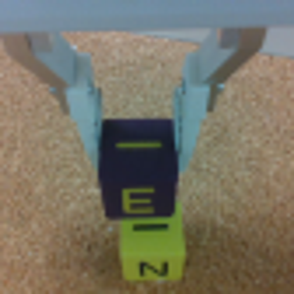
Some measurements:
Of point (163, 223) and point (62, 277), point (163, 223) is higher.
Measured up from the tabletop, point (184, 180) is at 0.0 in.
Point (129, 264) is 1.0 in above the tabletop.
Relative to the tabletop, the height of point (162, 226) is 1.4 in.
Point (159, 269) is 0.7 in above the tabletop.
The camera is 8.8 in above the tabletop.
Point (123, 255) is 1.4 in above the tabletop.
